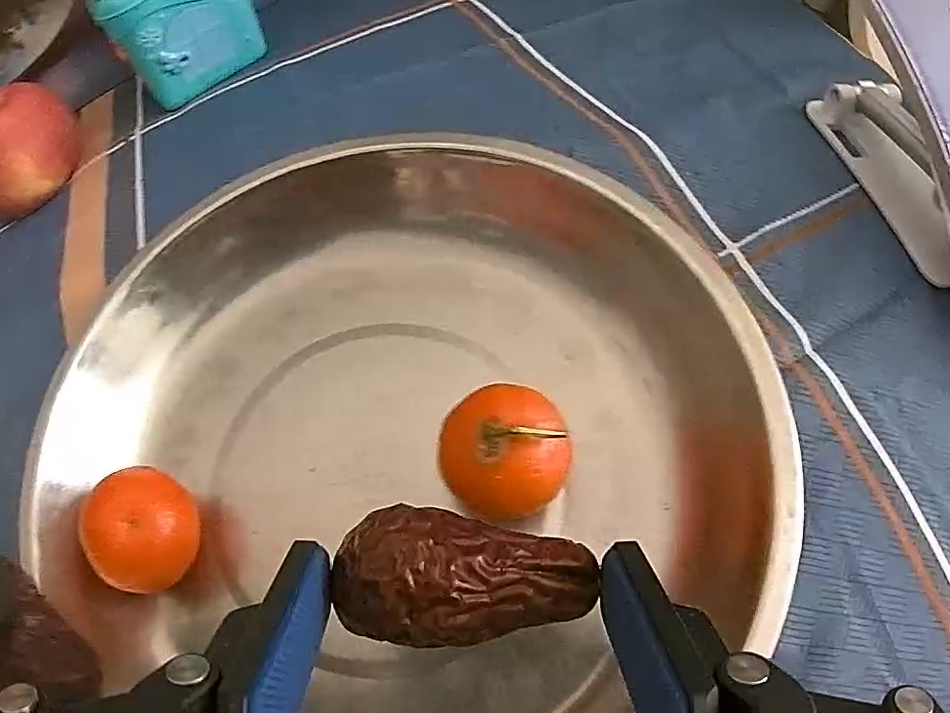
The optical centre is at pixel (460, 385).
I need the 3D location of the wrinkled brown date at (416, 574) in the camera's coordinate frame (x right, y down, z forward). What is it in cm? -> [-0.8, 3.1, 10.5]
